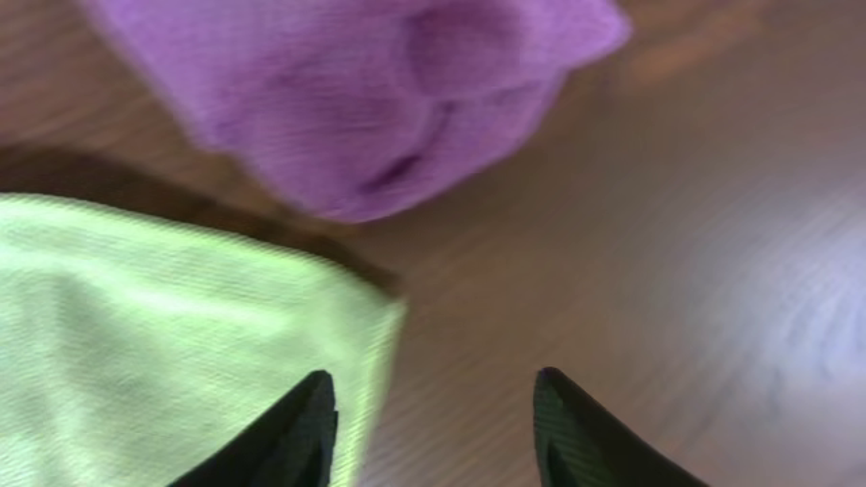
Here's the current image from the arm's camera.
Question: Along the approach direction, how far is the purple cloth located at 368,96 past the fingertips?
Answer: I'd say 0.084 m.

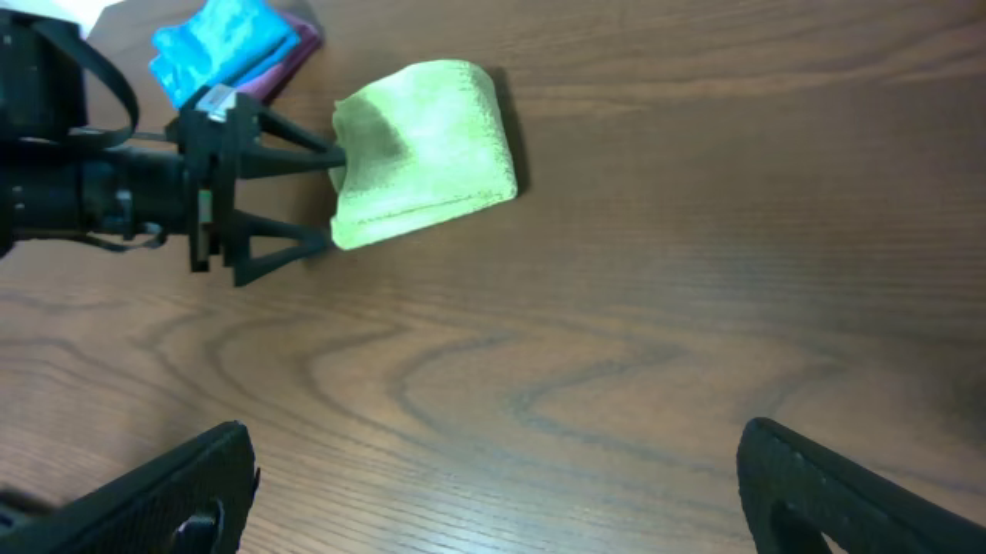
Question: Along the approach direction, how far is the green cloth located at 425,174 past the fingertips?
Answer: I'd say 0.304 m.

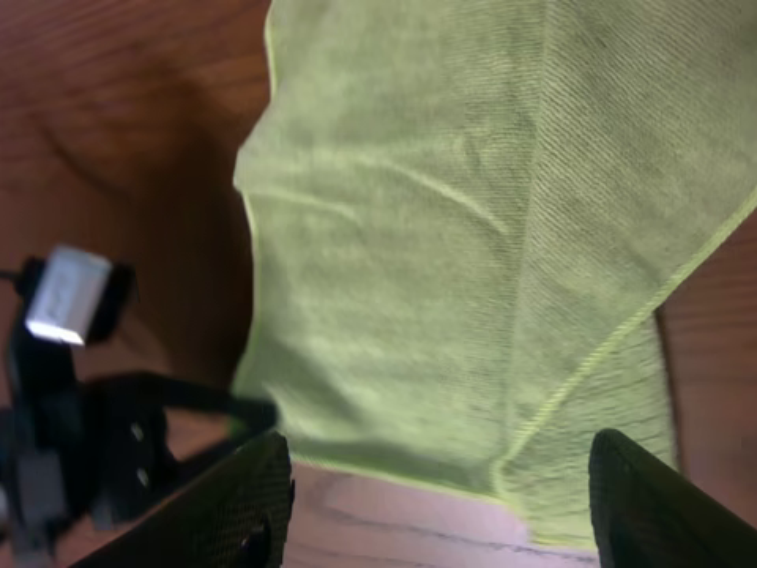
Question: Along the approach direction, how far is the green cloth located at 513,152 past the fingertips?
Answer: I'd say 0.157 m.

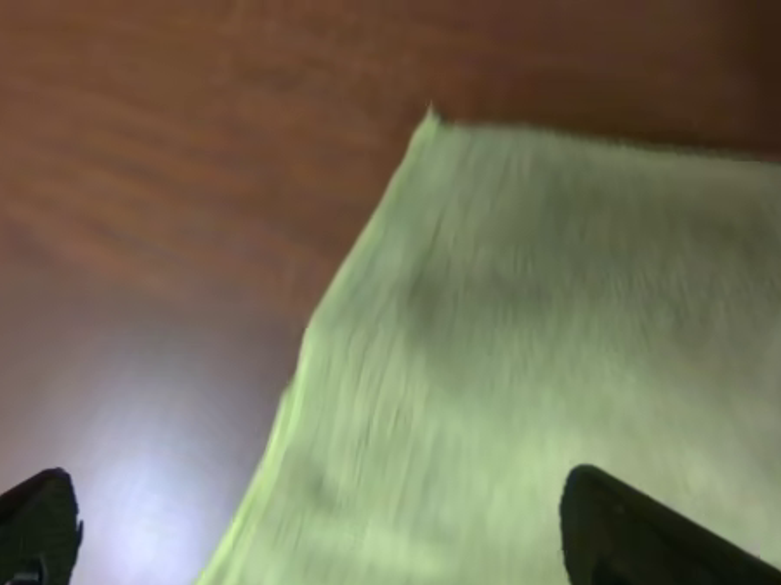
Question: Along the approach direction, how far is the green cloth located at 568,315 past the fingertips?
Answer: I'd say 0.113 m.

